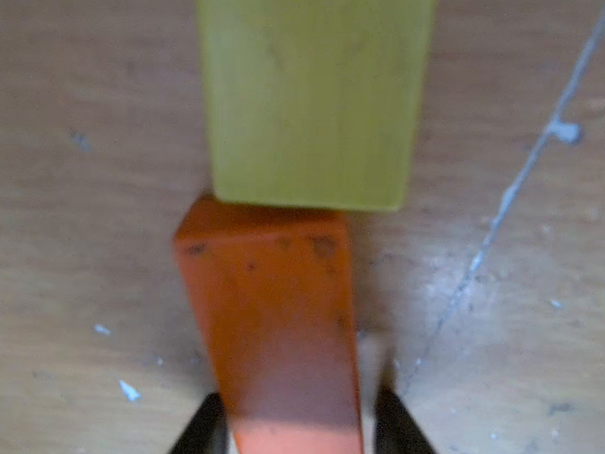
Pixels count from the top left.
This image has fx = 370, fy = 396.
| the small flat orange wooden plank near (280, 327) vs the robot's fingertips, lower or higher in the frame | higher |
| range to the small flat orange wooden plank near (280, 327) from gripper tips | 42 mm |
